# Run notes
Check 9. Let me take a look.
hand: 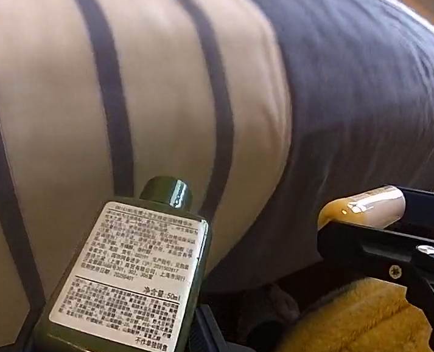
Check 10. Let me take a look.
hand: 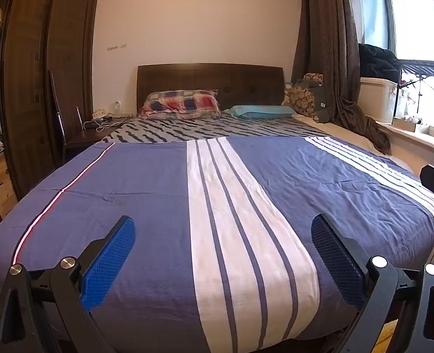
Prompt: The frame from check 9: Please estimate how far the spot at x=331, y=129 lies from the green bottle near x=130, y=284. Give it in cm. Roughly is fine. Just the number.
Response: 17

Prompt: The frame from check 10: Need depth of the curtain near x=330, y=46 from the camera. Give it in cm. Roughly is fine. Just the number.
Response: 137

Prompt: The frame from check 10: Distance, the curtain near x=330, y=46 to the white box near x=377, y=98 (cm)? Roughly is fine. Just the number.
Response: 61

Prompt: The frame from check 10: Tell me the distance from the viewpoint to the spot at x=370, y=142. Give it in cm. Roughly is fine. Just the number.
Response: 115

